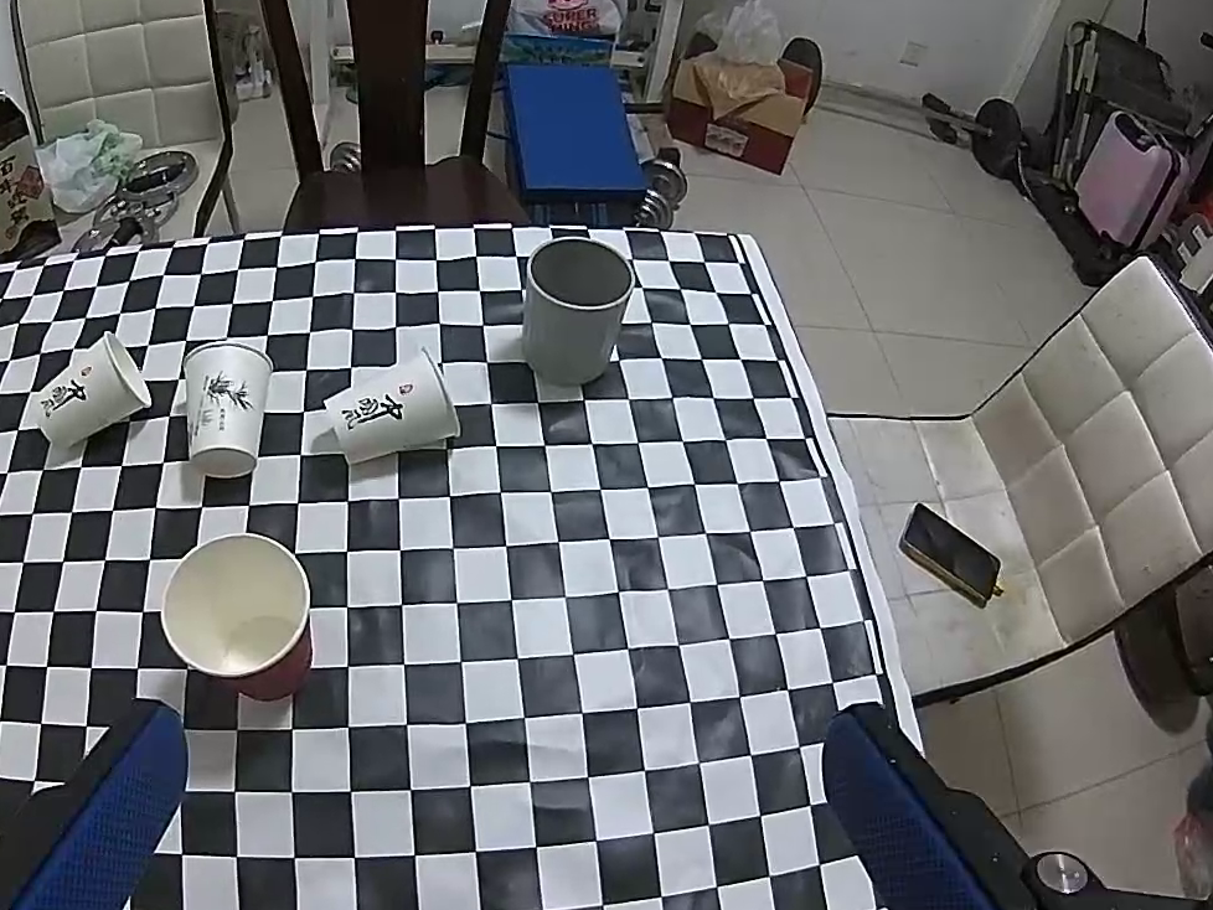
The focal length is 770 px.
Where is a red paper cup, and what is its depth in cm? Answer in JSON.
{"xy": [239, 618], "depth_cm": 44.1}
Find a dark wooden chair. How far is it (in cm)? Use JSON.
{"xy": [392, 57], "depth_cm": 113.3}
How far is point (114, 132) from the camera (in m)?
1.189
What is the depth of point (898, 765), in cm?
9.2
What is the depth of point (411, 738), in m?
0.484
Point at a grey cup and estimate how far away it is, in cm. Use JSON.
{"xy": [574, 311], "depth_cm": 57.2}
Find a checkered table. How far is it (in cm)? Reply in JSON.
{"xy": [572, 764], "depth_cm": 48.3}
